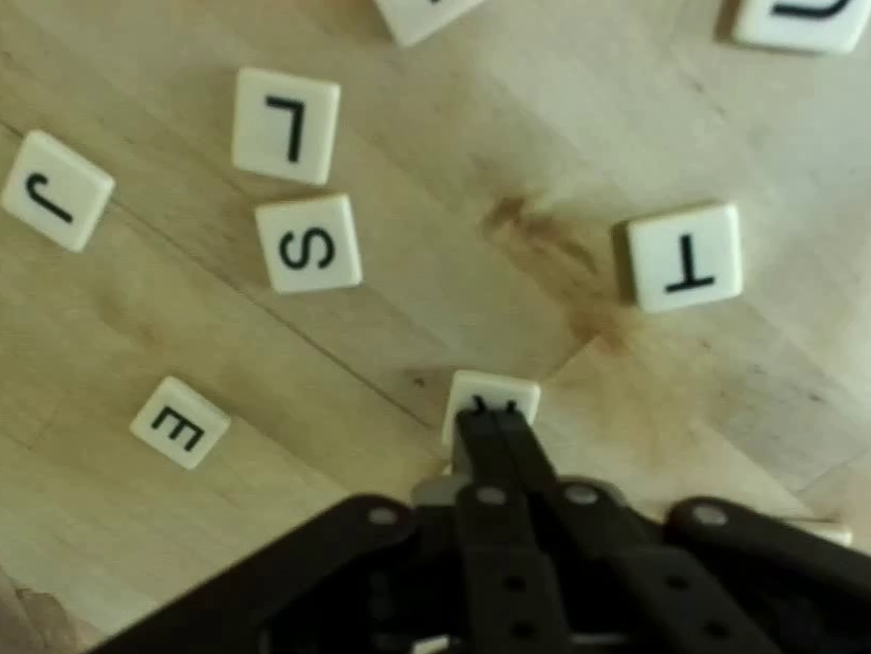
the square cream plastic-looking letter tile at (183,421) depth (from camera)	183 mm
the square cream plastic-looking letter tile at (183,421) real width	18 mm
